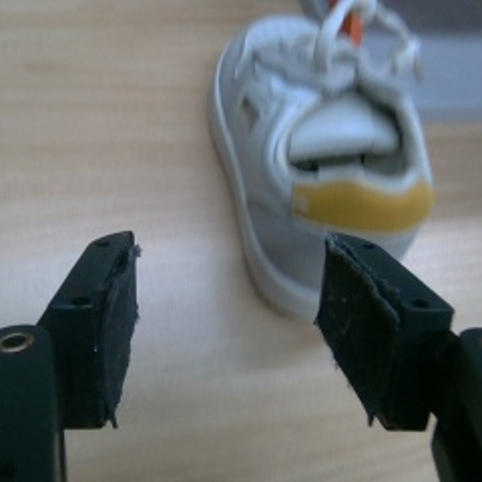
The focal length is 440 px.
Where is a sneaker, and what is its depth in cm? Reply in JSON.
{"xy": [318, 131], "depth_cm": 15.8}
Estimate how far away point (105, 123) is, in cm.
22.5
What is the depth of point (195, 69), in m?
0.252
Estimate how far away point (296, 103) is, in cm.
16.0
